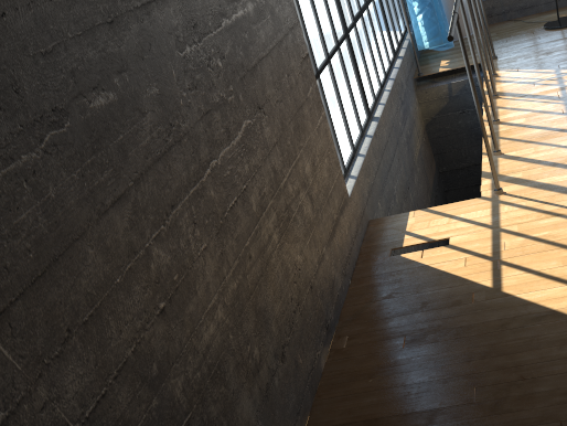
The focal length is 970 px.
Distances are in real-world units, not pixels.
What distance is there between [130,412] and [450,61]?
5565mm

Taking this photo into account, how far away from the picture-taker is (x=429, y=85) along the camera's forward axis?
6904mm

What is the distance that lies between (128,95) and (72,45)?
0.24 metres

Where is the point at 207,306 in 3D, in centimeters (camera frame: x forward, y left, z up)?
(242, 18, -22)

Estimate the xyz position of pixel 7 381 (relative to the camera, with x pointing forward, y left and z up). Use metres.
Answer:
(1.59, 0.43, -0.26)

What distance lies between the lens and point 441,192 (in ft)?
23.4

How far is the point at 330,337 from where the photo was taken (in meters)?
3.43

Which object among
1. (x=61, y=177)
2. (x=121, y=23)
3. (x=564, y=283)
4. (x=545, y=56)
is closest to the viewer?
(x=61, y=177)

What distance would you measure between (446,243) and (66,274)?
5.21 metres

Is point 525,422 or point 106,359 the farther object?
point 525,422

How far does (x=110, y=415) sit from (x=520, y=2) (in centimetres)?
676

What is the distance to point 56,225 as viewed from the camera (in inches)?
71.2

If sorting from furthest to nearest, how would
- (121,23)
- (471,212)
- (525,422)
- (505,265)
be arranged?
(471,212), (505,265), (525,422), (121,23)

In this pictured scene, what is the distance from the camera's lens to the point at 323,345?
3.33 metres

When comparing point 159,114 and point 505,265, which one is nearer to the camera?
point 159,114

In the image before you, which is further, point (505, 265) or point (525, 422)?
point (505, 265)

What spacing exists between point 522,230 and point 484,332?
80 centimetres

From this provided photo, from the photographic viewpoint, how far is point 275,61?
11.3ft

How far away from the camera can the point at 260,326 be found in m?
2.77

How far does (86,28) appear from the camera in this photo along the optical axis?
2.06 meters

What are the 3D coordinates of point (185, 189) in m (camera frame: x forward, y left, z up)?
(2.43, 0.24, 0.06)

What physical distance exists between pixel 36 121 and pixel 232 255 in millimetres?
943

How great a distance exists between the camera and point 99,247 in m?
1.95
